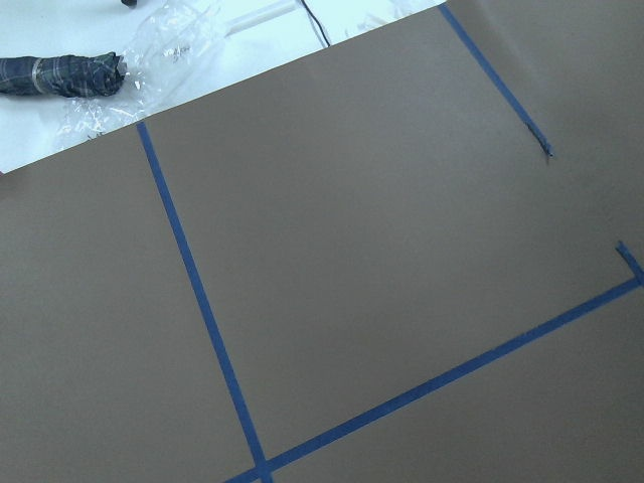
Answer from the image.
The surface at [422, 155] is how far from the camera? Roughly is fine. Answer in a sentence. From where the picture was taken, the surface at [422, 155] is about 52cm away.
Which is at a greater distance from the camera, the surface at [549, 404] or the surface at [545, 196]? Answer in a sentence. Comparing how far the surface at [549, 404] and the surface at [545, 196] are from the camera, the farther is the surface at [545, 196].
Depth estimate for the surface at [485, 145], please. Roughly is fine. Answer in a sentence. As far as I can tell, the surface at [485, 145] is 52cm from the camera.
